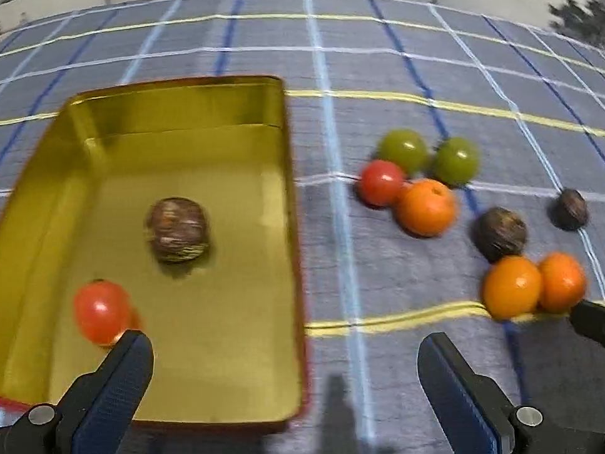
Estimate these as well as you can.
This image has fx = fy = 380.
If this image were rotated 180 degrees, on which side of the dark fruit located at (x=499, y=231) would the red tomato located at (x=381, y=183) be, right or left?
Answer:
right
Which half of the photo could you skip when looking for the dark fruit located at (x=499, y=231), left or right?
Answer:
left
